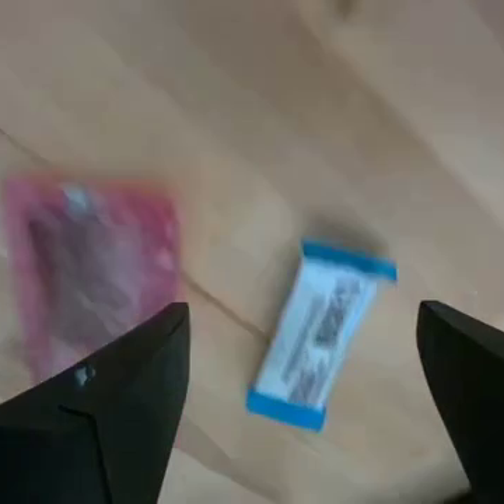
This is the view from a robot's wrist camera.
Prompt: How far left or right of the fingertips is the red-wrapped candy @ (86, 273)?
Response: 8.0 cm left.

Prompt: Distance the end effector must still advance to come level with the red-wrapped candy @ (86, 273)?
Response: 5.9 cm.

